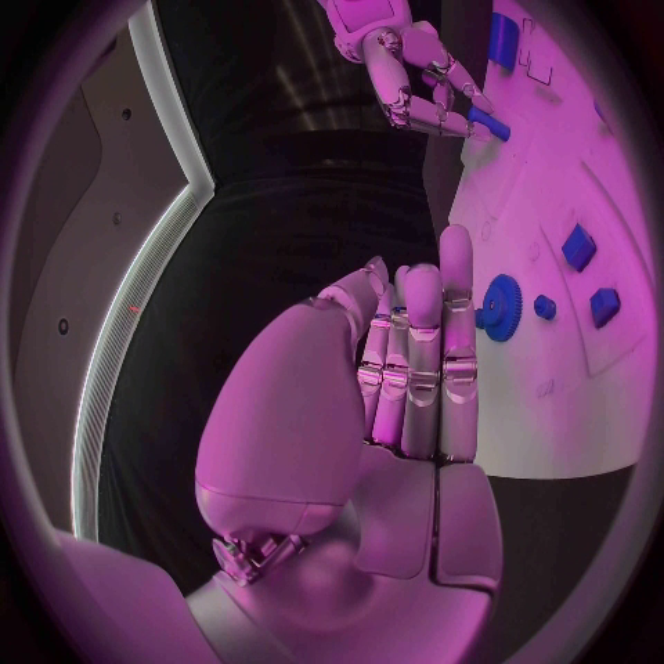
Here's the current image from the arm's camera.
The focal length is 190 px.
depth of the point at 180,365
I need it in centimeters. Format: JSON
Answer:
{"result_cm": 76.0}
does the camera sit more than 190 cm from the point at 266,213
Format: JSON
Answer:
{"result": false}
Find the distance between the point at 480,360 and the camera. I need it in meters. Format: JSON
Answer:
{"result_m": 0.210}
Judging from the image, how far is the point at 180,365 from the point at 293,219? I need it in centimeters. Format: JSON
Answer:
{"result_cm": 85.7}
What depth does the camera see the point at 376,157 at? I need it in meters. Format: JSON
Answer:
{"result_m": 0.904}
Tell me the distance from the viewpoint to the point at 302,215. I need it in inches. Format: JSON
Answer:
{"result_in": 35.9}
